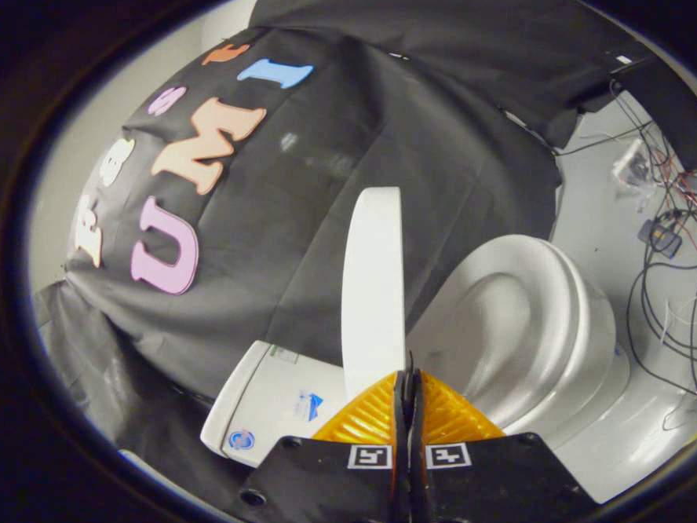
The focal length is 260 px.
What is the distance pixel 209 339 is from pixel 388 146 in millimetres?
872

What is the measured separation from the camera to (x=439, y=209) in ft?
2.242

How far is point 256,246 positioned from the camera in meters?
0.700

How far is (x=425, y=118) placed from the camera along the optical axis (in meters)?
0.693

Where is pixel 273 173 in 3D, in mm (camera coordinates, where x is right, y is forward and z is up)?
(-229, 686, 288)

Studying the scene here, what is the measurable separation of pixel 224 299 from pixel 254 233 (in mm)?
240

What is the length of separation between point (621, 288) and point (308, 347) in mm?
850

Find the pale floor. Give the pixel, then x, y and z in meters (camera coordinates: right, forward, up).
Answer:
[594, 209], at (0.683, 0.469, 0.194)

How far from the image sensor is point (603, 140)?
43.3cm

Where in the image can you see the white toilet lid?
(373, 287)

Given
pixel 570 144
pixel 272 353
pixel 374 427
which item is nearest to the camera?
pixel 374 427

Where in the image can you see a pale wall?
(72, 162)

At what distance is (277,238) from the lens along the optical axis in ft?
2.296

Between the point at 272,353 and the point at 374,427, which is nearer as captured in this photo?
the point at 374,427

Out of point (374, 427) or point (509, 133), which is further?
point (509, 133)

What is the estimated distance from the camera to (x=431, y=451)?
0.056 m

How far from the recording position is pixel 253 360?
0.474m

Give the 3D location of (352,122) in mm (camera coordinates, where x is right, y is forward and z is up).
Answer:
(-18, 689, 487)

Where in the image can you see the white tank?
(272, 397)

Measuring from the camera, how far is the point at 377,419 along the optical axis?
0.287 feet

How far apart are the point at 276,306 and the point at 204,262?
27.8 centimetres
